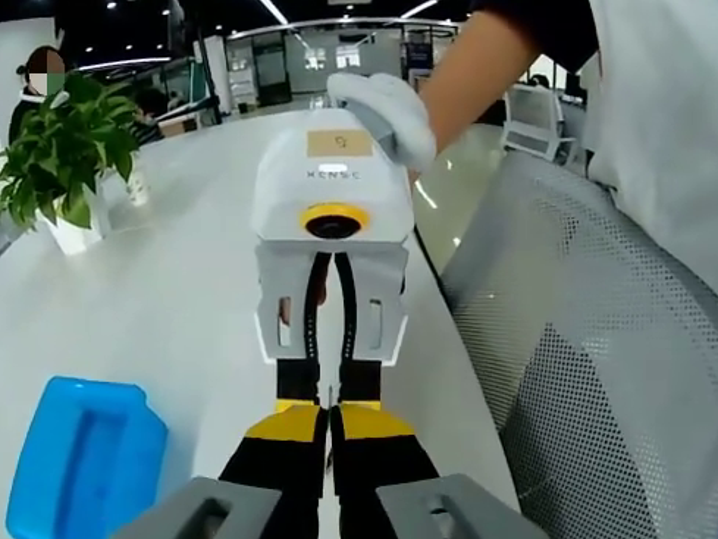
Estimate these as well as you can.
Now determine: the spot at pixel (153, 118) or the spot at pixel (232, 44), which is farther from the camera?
spot at pixel (232, 44)
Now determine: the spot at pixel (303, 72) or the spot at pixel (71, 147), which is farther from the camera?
spot at pixel (303, 72)
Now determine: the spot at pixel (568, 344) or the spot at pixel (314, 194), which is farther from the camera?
spot at pixel (568, 344)
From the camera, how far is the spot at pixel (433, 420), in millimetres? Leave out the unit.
208
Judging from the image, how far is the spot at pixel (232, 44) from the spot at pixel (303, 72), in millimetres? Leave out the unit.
1416
